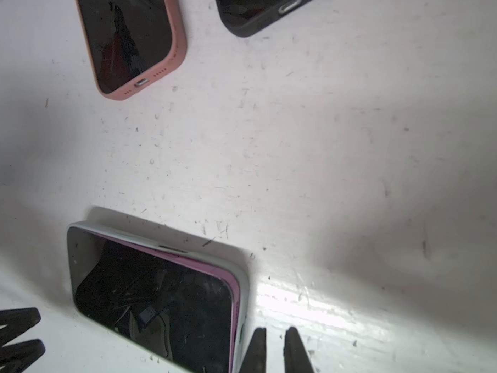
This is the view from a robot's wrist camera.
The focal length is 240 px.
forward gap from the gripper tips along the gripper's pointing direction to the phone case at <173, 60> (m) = 0.104
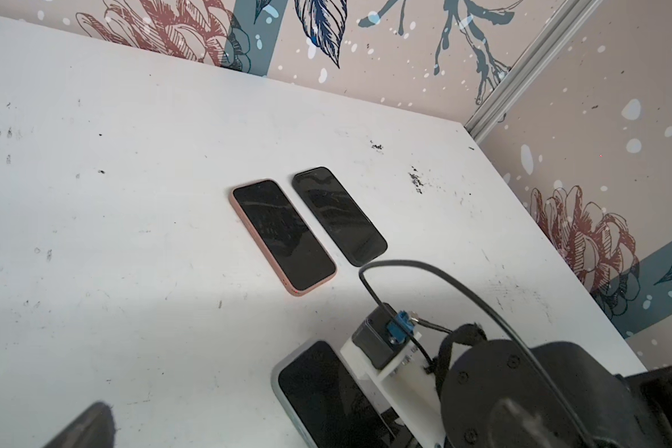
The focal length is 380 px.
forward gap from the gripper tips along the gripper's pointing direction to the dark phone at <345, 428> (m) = 0.161
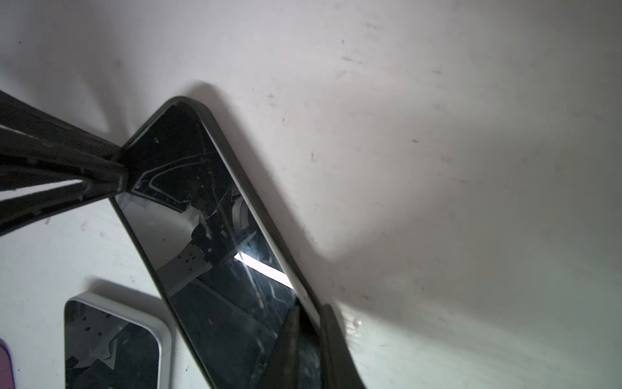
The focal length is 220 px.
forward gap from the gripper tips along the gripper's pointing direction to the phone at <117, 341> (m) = 0.014
